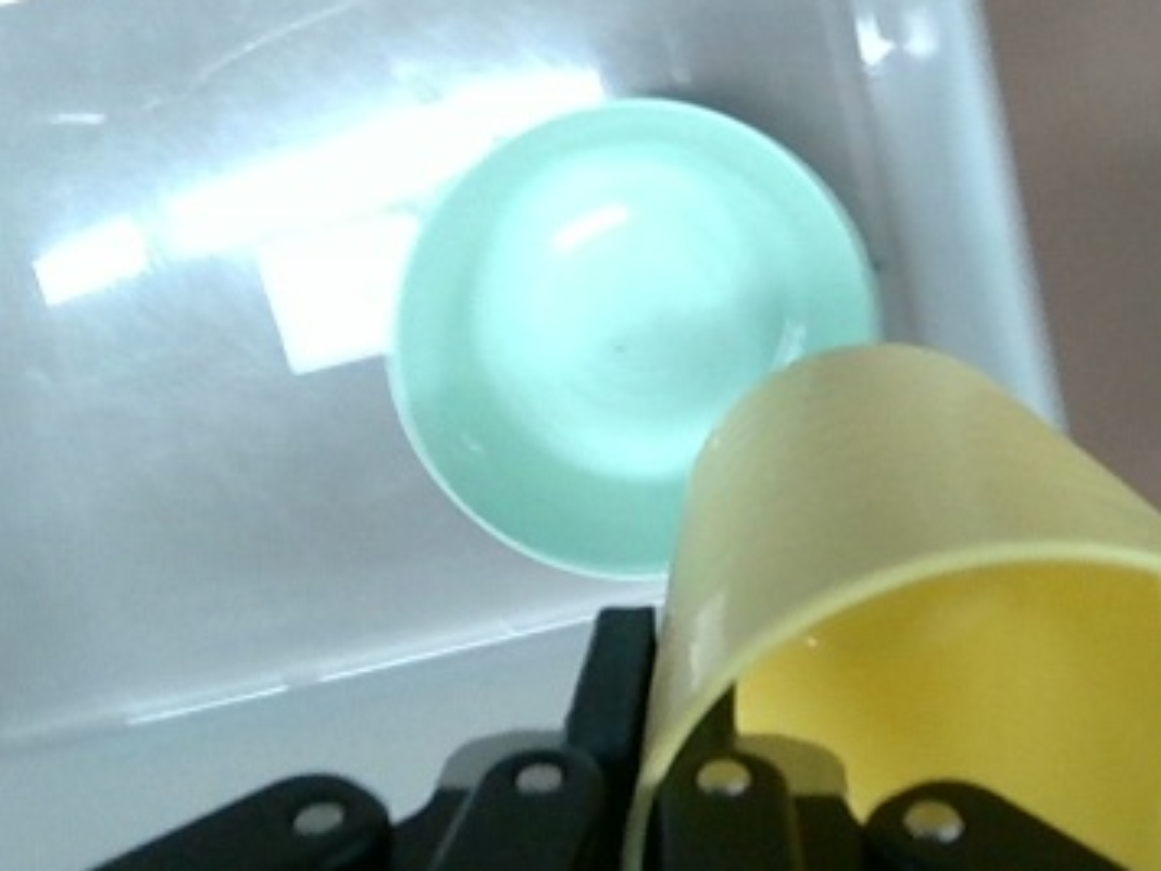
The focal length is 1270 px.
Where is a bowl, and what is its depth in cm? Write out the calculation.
Pixel: (618, 324)
Opposite edges: (451, 494), (775, 140)
Apparent span = √((775 - 451)² + (494 - 140)²) = 480 px
Actual span ≈ 13.3 cm
Depth = focal length × actual span / apparent span = 1270 × 13.3 / 480 = 35.2 cm
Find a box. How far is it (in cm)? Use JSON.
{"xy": [970, 132], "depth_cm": 26.7}
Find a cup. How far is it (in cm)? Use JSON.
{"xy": [1028, 670], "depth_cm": 18.7}
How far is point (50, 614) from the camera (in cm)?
35.6
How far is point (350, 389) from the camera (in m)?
0.351
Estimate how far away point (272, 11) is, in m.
0.336
